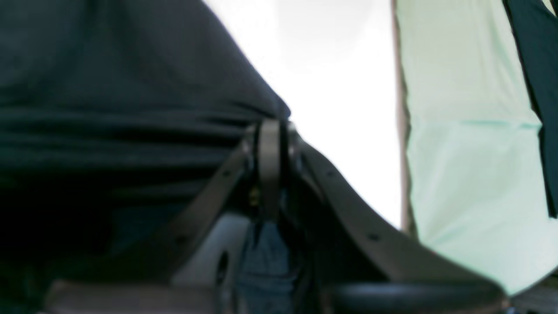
### What's the camera depth reading for the surface at [359, 40] in m?
around 0.26 metres

### the surface at [344, 230] further from lens than the surface at [387, 80]
no

### Guess how far the surface at [425, 162] is from the lens. I need it in m.
around 0.28 metres

